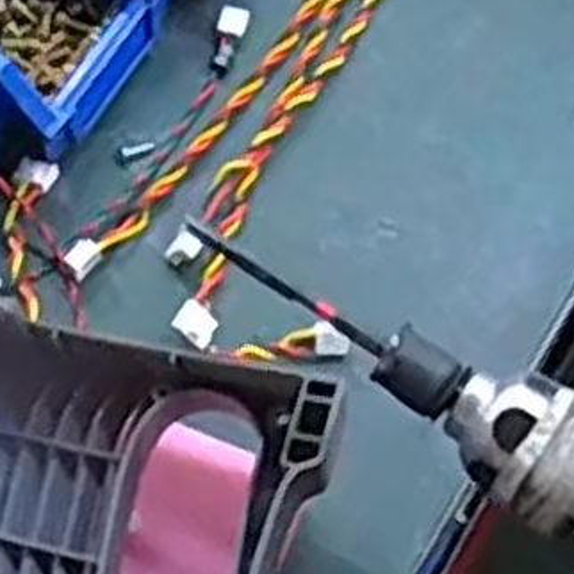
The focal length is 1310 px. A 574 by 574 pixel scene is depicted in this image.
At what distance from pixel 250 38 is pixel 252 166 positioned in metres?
0.070

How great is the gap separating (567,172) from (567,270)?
0.051 meters

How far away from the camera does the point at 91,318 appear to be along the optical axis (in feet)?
1.922

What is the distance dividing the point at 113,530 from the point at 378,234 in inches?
7.12

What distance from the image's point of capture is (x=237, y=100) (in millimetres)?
613

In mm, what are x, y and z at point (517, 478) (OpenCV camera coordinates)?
(68, 57, 402)

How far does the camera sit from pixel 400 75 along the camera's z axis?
0.625 metres

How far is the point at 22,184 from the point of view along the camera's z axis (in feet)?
1.912

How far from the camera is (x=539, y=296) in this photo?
578 millimetres

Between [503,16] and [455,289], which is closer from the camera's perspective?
[455,289]

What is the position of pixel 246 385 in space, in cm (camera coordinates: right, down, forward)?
(-1.5, 3.6, 48.9)

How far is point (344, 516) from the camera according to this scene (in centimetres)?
54.4

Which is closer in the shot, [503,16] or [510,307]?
[510,307]

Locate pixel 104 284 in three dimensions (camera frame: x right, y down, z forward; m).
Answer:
(-0.082, -0.001, 0.589)

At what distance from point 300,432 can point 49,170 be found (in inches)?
7.76

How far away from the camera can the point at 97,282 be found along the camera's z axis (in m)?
0.589

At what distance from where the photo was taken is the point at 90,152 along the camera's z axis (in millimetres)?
610

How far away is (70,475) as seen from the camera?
0.519 meters

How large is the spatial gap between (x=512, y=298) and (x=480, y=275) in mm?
17

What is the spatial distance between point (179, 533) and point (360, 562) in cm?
7.4
